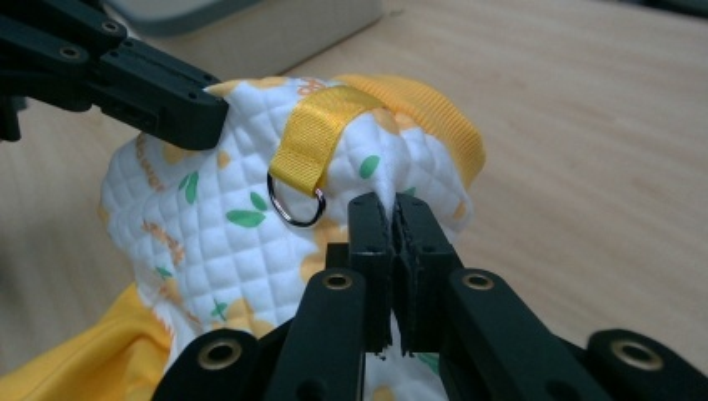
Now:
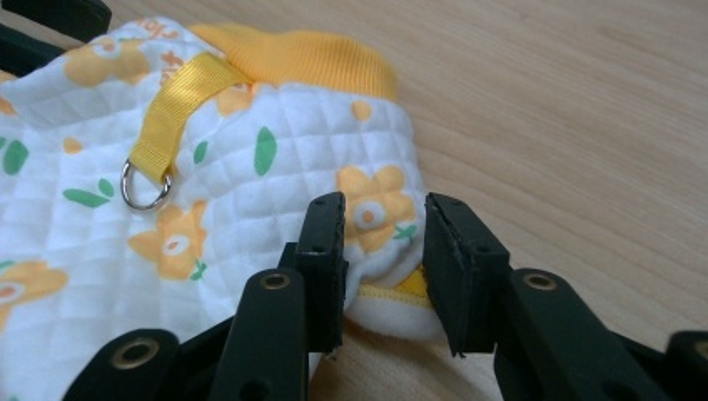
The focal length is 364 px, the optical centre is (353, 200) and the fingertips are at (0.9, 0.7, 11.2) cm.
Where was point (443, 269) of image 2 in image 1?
[546, 363]
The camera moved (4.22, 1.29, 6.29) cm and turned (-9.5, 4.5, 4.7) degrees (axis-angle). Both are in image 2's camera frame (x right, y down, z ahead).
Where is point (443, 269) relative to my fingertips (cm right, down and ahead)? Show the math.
Same point in image 1: (546, 363)
Lens distortion: small
Without the rotation = (546, 363) rotated by (9.5, -4.5, -4.7) degrees = (511, 277)
Disparity in x = 511 - 443 = 68 px
Pixels from centre = 511 - 353 = 158 px
Depth = (focal length × move right - pixels from centre × move ahead) / disparity = (364 × 4.22 - 158 × 6.29) / 68 = (1536.08 - 993.82) / 68 = 542.26 / 68 = 8.0 cm
Right of the camera = (x - centre x) × depth / focal length = (443 - 353) × 8.0 / 364 = 2.0 cm
Down from the camera = (y - centre y) × depth / focal length = (269 - 200) × 8.0 / 364 = 1.5 cm
Offset = (right, down, depth) - fingertips = (2.0, 1.5, 8.0) - (0.9, 0.7, 11.2) = (1.1, 0.8, -3.2) cm
Between the fingers? maybe
